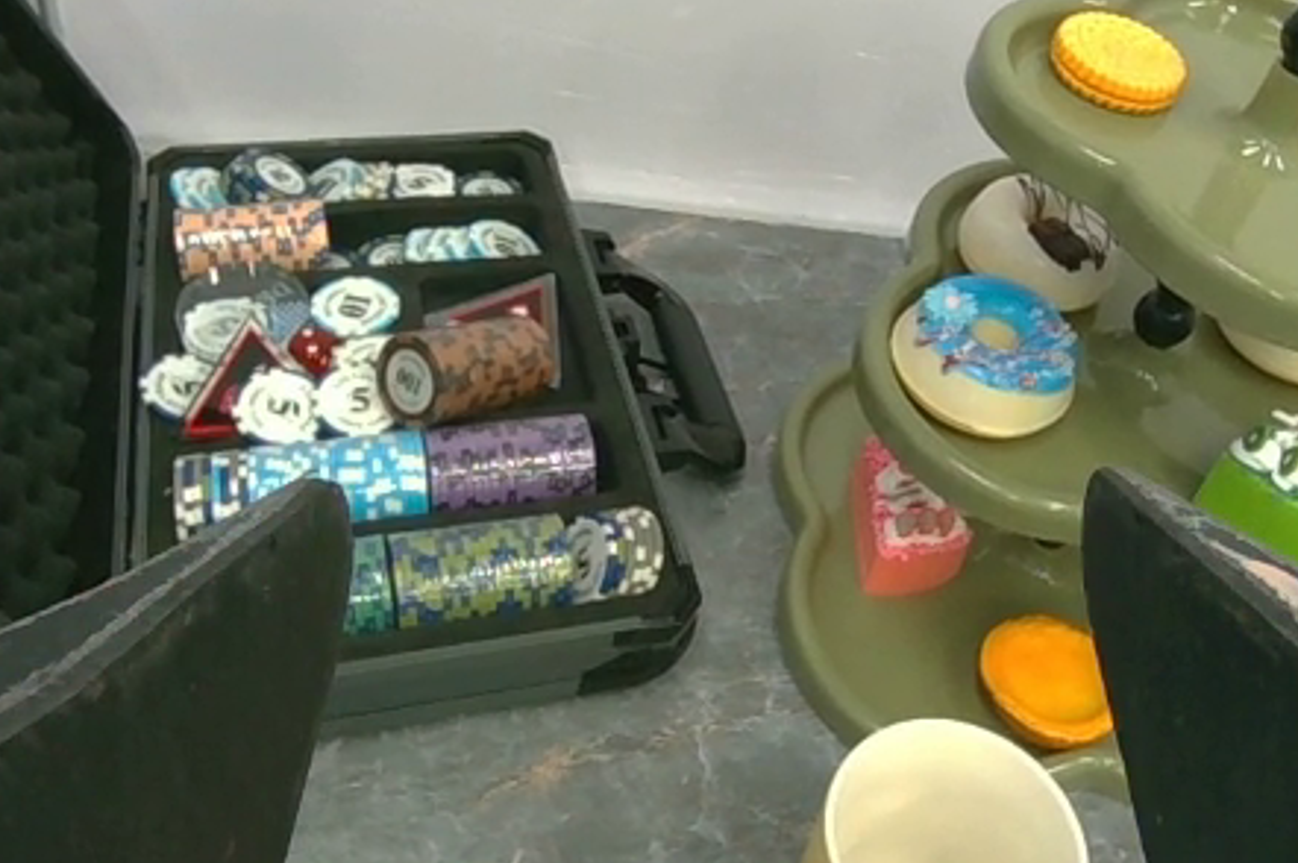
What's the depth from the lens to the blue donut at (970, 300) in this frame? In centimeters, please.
Estimated at 47.2 centimeters.
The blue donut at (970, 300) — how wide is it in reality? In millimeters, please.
61 millimeters or so.
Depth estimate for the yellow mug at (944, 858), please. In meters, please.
Close to 0.428 meters.
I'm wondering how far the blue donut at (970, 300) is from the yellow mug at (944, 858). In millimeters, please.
Somewhere around 196 millimeters.
